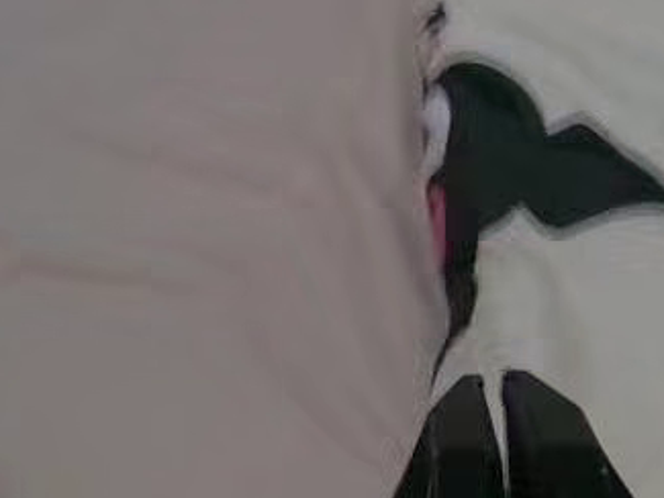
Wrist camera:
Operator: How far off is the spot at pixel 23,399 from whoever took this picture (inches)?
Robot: Looks like 17.6 inches.
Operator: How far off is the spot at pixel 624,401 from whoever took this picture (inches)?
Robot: Looks like 12.0 inches.
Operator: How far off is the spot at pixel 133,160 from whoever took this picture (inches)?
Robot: Looks like 21.4 inches.
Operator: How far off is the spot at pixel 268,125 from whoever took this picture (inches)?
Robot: Looks like 20.8 inches.
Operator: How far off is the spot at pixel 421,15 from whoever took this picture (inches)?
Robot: Looks like 19.5 inches.
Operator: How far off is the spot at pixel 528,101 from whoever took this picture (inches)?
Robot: Looks like 16.3 inches.
